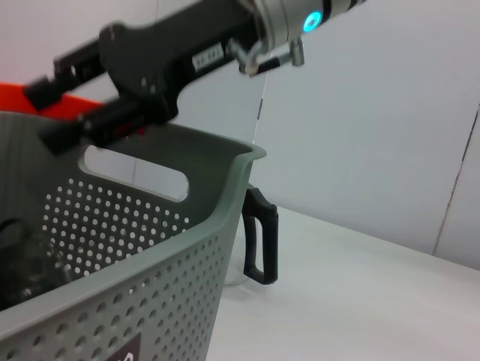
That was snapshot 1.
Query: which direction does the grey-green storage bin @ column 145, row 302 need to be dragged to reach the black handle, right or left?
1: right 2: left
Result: 1
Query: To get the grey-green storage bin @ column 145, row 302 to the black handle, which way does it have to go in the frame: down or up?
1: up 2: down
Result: 1
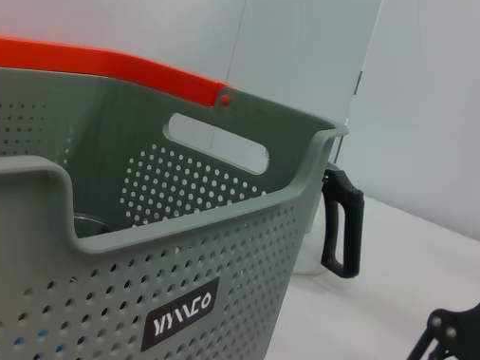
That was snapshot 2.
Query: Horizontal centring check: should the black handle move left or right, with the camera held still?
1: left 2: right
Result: 1
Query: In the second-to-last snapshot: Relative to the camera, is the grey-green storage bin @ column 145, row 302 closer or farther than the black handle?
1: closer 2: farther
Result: 1
